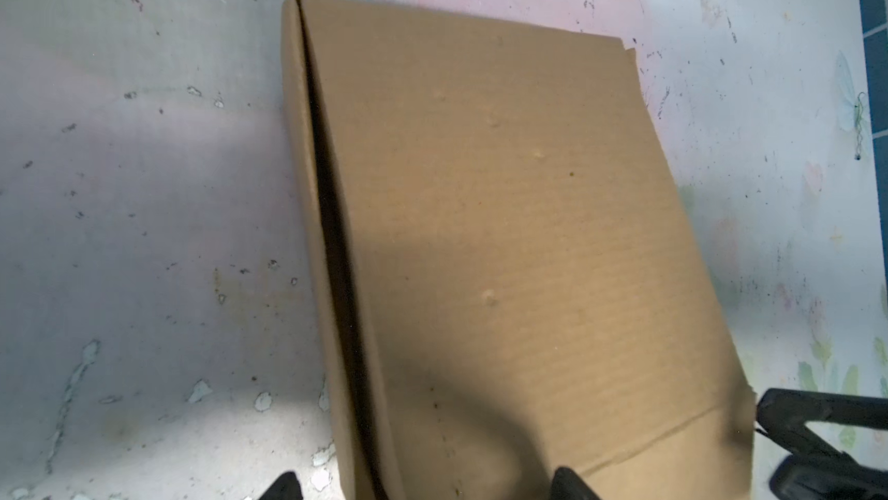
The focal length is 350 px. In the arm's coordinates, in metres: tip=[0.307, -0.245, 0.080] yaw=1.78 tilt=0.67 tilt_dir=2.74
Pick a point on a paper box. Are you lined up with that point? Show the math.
Paper box: at (505, 240)
Going straight down, the gripper lands at: (420, 486)
Offset right in the picture ≈ 0.031 m
Offset up in the picture ≈ 0.066 m
Picture right, in the arm's axes = (cos(yaw), sin(yaw)) = (cos(1.78), sin(1.78)) = (-0.208, 0.978)
Picture up, in the arm's axes = (-sin(yaw), cos(yaw)) = (-0.978, -0.208)
Move = offset right × picture right + offset up × picture up = 0.031 × (-0.208, 0.978) + 0.066 × (-0.978, -0.208) = (-0.071, 0.017) m
Goal = tip + move = (0.307, -0.245) + (-0.071, 0.017) = (0.236, -0.228) m
Length of the move = √((-0.071)² + 0.017²) = 0.073 m
Lined up (within 0.02 m)? 0.073 ≥ 0.02, so no
